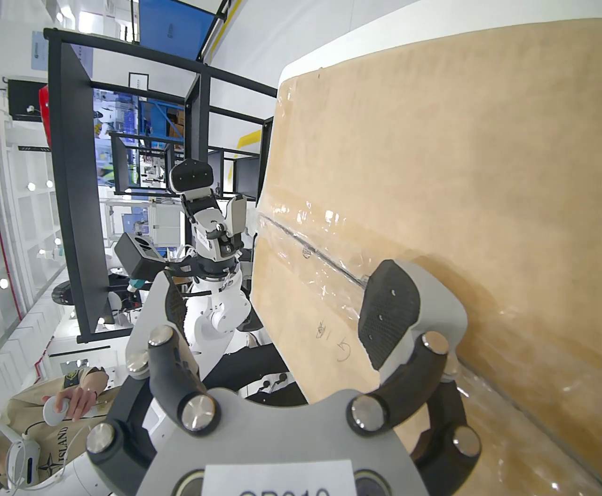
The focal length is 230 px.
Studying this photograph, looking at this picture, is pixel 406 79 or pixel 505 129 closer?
pixel 505 129

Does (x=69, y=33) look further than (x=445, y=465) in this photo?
Yes

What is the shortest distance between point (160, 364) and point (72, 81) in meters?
0.854

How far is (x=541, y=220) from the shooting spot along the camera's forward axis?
3.22 inches

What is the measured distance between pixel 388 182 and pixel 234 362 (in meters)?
0.929

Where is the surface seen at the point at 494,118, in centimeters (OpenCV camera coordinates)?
(8.7, -6.0, 9.0)

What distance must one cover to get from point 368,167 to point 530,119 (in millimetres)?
79

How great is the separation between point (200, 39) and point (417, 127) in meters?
3.882

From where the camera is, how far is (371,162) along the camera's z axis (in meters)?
0.141

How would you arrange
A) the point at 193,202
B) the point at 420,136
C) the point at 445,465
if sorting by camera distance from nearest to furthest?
the point at 445,465 → the point at 420,136 → the point at 193,202

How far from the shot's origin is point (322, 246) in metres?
0.182

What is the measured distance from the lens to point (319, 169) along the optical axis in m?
0.179

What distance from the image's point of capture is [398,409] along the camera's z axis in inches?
2.45

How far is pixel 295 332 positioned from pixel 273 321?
0.131 ft

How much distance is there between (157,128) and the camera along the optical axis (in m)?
2.970

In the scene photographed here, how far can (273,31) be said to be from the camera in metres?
1.608

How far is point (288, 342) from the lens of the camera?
0.226 meters

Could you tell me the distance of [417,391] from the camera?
6.4 cm

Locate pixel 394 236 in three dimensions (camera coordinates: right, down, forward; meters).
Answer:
(0.059, -0.010, 0.133)

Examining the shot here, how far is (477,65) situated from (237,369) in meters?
0.978

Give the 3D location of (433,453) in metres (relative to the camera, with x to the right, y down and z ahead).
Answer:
(0.041, 0.058, 0.064)

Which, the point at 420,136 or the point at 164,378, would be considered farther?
the point at 420,136

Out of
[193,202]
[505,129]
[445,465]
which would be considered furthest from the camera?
[193,202]
